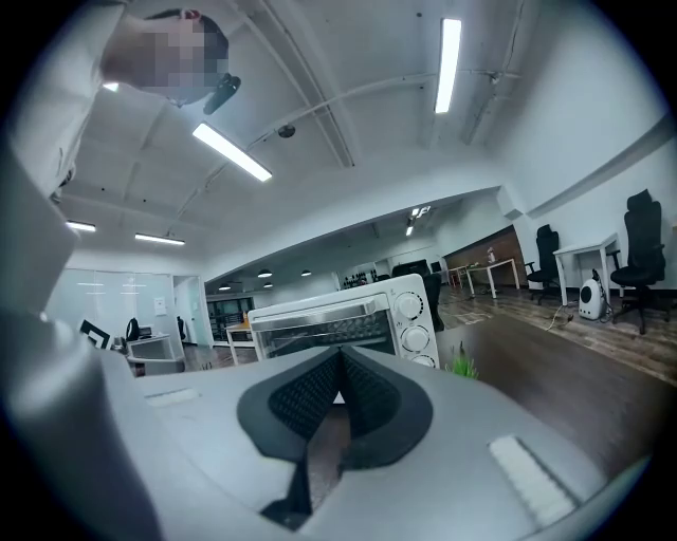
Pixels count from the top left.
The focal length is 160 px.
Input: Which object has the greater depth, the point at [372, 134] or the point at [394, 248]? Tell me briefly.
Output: Probably the point at [394, 248].
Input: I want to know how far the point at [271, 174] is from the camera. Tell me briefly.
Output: Looks like 2.03 m.
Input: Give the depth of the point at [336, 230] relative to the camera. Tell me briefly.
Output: Close to 3.00 m.
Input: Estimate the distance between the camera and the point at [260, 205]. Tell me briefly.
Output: 3.37 m, roughly.
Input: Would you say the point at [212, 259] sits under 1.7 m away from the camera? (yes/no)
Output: no
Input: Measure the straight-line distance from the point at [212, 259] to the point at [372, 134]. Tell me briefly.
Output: About 5.06 m apart.
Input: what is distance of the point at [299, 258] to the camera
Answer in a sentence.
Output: The depth is 4.55 m.
